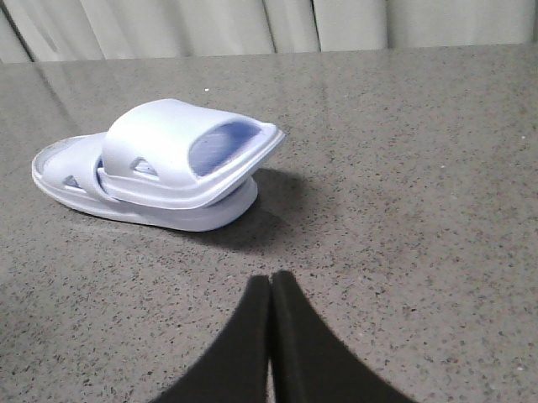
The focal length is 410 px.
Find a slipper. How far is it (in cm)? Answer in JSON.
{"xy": [172, 165], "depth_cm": 27.1}
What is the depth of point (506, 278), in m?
0.25
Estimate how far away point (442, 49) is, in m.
0.52
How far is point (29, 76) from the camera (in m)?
0.83
